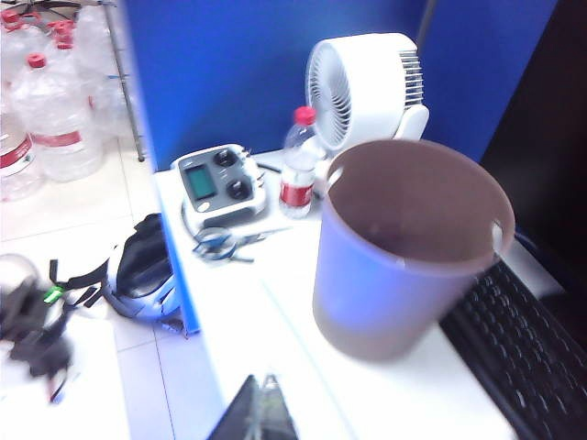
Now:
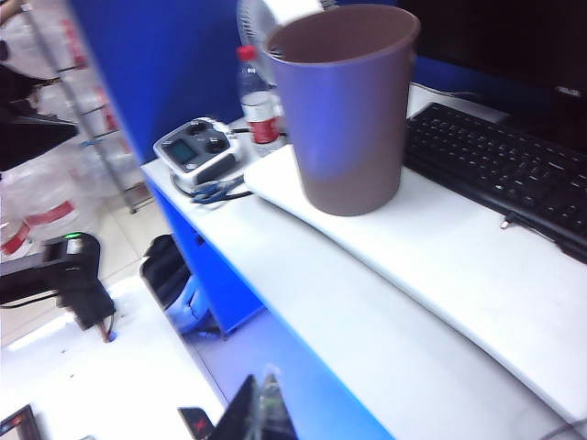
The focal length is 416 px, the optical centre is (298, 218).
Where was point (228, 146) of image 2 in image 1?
[252, 196]
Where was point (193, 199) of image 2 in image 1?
[194, 248]
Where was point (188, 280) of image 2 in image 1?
[168, 279]
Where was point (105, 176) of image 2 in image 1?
[123, 117]
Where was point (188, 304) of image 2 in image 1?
[160, 301]
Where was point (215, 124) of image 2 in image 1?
[246, 162]
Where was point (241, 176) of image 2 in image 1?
[255, 239]
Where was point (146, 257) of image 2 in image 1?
[134, 230]
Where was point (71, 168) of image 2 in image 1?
[92, 97]
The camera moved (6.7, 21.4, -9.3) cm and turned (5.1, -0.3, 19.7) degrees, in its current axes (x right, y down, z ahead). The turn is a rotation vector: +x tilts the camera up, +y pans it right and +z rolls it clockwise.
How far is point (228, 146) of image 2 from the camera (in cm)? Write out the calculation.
Match in image 1: (252, 196)
Lens distortion: small
Corrected for the turn = (252, 196) rotated by (-5.1, 0.3, -19.7) degrees = (256, 249)
Parallax in y = 249 − 146 = 103 px
Pixels from centre = 249 − 218 = 31 px
Depth = (focal length × move down − pixels from centre × move ahead) ÷ parallax = (416 × 21.4 − 31 × (-9.3)) ÷ 103 = (8902.4 − (-288.3)) ÷ 103 = 9190.7 ÷ 103 = 89.2 cm
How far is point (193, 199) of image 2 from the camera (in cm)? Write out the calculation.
Match in image 1: (194, 248)
Lens distortion: small
Corrected for the turn = (194, 248) rotated by (-5.1, 0.3, -19.7) degrees = (218, 318)
Parallax in y = 318 − 199 = 119 px
Pixels from centre = 318 − 218 = 100 px
Depth = (focal length × move down − pixels from centre × move ahead) ÷ parallax = (416 × 21.4 − 100 × (-9.3)) ÷ 119 = (8902.4 − (-930)) ÷ 119 = 9832.4 ÷ 119 = 82.6 cm
